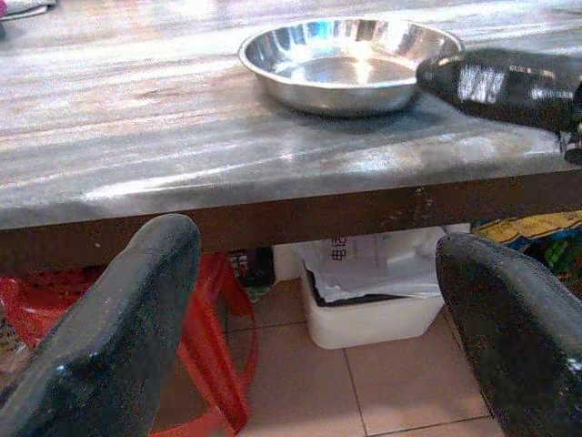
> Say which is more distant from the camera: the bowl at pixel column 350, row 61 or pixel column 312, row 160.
the bowl at pixel column 350, row 61
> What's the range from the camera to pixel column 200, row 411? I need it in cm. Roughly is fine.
approximately 66 cm
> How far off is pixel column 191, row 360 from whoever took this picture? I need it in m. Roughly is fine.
approximately 0.54 m
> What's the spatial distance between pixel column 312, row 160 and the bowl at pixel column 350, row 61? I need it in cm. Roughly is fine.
approximately 13 cm
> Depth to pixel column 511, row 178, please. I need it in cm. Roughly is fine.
approximately 22 cm
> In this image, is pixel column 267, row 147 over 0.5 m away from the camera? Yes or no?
no
